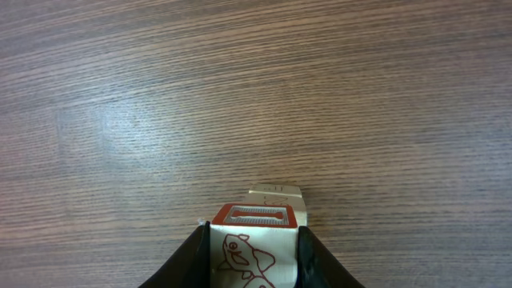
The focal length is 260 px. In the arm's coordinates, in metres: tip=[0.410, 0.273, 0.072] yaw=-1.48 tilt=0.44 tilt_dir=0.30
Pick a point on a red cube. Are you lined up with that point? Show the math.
Red cube: at (258, 214)
Spot straight below the gripper: (252, 238)
Gap right in the picture ≈ 0.002 m
Gap up in the picture ≈ 0.008 m
Picture right, in the arm's axes = (cos(yaw), sin(yaw)) = (cos(-1.48), sin(-1.48)) = (0.091, -0.996)
Picture up, in the arm's axes = (-sin(yaw), cos(yaw)) = (0.996, 0.091)
Move = gap right × picture right + gap up × picture up = 0.002 × (0.091, -0.996) + 0.008 × (0.996, 0.091) = (0.008, -0.001) m
Target = tip + move = (0.410, 0.273) + (0.008, -0.001) = (0.418, 0.272) m
Length of the move = √(0.008² + (-0.001)²) = 0.008 m
Lined up (within 0.02 m)? 0.008 < 0.02, so yes
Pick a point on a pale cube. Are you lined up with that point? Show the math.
Pale cube: at (278, 191)
Spot straight below the gripper: (252, 238)
Gap right in the picture ≈ 0.010 m
Gap up in the picture ≈ 0.006 m
Picture right, in the arm's axes = (cos(yaw), sin(yaw)) = (cos(-1.48), sin(-1.48)) = (0.091, -0.996)
Picture up, in the arm's axes = (-sin(yaw), cos(yaw)) = (0.996, 0.091)
Move = gap right × picture right + gap up × picture up = 0.010 × (0.091, -0.996) + 0.006 × (0.996, 0.091) = (0.007, -0.009) m
Target = tip + move = (0.410, 0.273) + (0.007, -0.009) = (0.417, 0.264) m
Length of the move = √(0.007² + (-0.009)²) = 0.011 m
Lined up (within 0.02 m)? 0.011 < 0.02, so yes
